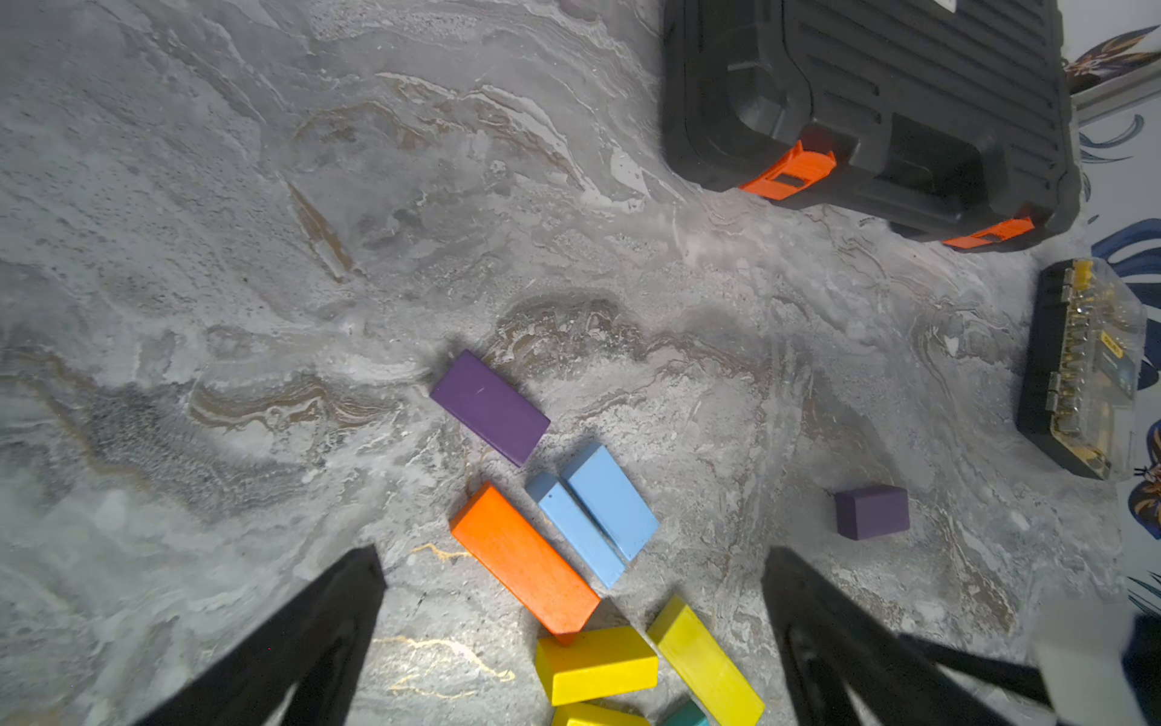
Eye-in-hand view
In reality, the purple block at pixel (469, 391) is 3 centimeters wide.
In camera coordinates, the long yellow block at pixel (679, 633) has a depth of 24 centimeters.
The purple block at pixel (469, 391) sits 21 centimeters from the camera.
